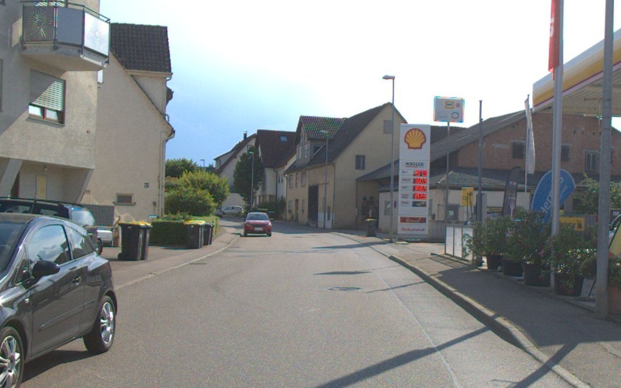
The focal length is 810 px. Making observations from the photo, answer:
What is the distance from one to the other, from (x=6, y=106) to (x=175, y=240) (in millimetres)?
14899

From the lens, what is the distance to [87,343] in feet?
29.4

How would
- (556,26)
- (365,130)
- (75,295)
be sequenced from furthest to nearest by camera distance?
1. (365,130)
2. (556,26)
3. (75,295)

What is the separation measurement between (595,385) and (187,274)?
14716mm

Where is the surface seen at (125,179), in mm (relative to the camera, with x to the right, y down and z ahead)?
(-8690, -643, 38843)

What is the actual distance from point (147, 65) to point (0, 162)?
16546mm

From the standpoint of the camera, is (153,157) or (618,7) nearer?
(618,7)

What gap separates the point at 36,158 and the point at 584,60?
52.1 feet

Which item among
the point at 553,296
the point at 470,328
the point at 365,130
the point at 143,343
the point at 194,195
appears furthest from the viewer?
the point at 365,130

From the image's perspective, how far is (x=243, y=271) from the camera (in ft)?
70.0

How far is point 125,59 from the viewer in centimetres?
3928

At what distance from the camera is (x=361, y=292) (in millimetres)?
15860

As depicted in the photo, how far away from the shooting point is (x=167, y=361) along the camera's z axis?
333 inches

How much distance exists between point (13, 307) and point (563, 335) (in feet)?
20.1

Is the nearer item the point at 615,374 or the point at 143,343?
the point at 615,374

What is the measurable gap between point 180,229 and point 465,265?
1873cm

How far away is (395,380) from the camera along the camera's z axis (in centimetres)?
745

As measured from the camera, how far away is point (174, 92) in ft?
152

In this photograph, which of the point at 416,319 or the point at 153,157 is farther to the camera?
the point at 153,157

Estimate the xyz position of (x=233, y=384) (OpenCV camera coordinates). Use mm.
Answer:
(-685, 1622, 7234)

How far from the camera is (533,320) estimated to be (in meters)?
10.6

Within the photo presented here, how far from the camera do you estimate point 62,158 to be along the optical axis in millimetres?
26019

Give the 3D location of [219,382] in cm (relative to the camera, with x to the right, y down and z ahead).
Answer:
(-83, 164, 741)
